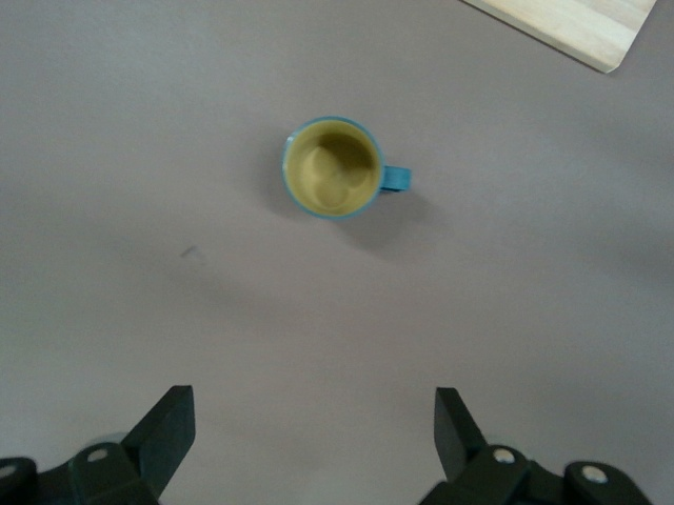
> Please estimate the fingertips' distance from the cup @ [335, 173]. Round it. Reply in plain English.
Looks like 24 cm.
> If the end effector wanted to touch the bamboo cutting board @ [595, 32], how should it shift along each of its own axes? Round it. Reply in plain English.
25 cm right, 26 cm up and 24 cm forward.
